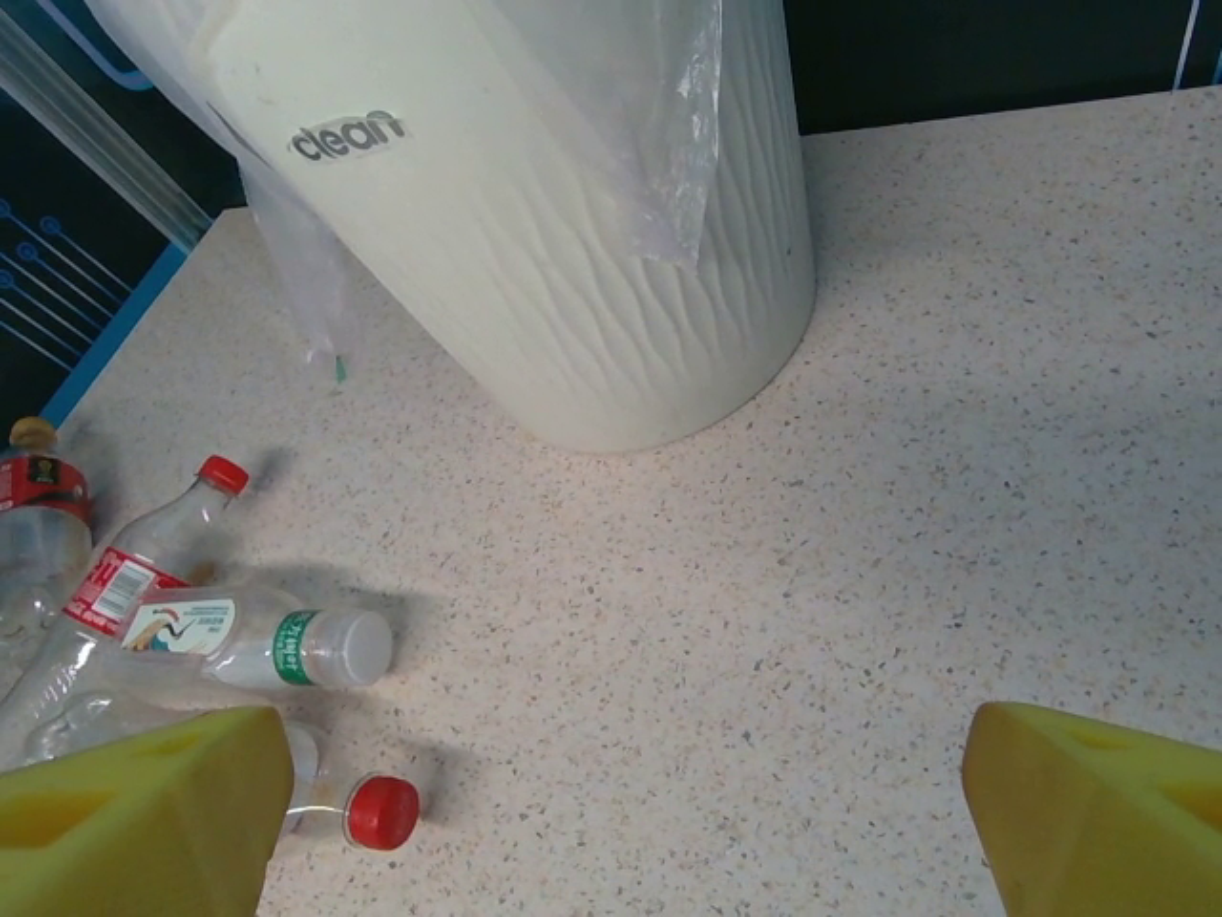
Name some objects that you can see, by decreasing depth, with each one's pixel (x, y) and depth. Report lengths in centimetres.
- clear plastic bottle: [44, 507], 54.2 cm
- clear plastic bottle: [170, 545], 47.4 cm
- clear plastic bottle: [249, 637], 39.4 cm
- clear plastic bag: [308, 256], 35.0 cm
- clear plastic bottle: [369, 810], 32.4 cm
- white trash bin: [424, 134], 24.9 cm
- clear plastic bag: [632, 85], 24.2 cm

